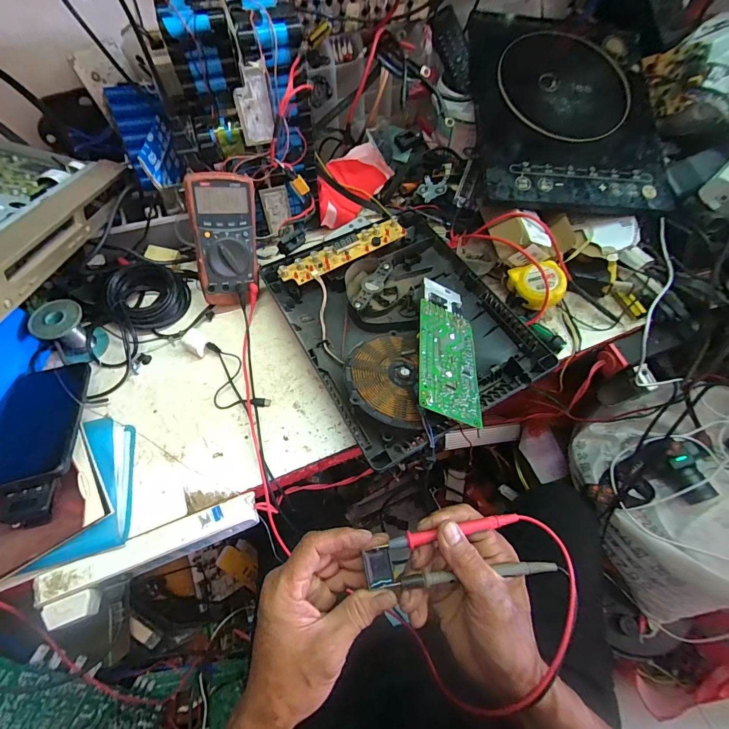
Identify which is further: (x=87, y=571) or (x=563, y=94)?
(x=563, y=94)

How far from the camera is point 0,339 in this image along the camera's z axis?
460 millimetres

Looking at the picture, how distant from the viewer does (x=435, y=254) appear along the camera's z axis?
602 mm

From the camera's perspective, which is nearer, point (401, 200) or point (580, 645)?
point (580, 645)

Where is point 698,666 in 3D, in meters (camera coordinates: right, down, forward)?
(0.724, 0.655, 0.825)

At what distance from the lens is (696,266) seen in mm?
576

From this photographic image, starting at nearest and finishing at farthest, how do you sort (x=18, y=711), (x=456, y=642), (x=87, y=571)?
(x=456, y=642) → (x=87, y=571) → (x=18, y=711)

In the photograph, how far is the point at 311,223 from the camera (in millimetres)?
642

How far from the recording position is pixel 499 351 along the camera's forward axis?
1.736 feet

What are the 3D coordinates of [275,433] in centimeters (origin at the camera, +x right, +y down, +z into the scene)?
(-11.2, 8.6, 47.7)

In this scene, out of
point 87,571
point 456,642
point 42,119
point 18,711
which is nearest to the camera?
point 456,642

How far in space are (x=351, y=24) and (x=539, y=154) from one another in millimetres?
348

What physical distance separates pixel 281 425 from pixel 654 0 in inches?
35.46

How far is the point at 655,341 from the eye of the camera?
572 mm

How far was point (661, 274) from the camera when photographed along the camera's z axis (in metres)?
0.561

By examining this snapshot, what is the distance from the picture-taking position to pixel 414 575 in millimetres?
311

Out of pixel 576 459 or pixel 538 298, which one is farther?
pixel 576 459

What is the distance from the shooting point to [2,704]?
1.497ft

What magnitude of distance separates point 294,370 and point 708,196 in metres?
0.654

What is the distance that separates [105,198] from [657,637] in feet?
3.751

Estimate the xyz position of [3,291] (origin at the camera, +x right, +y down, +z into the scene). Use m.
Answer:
(-0.326, -0.066, 0.344)

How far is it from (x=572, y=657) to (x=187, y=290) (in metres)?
0.759

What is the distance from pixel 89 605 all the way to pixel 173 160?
56.0 cm
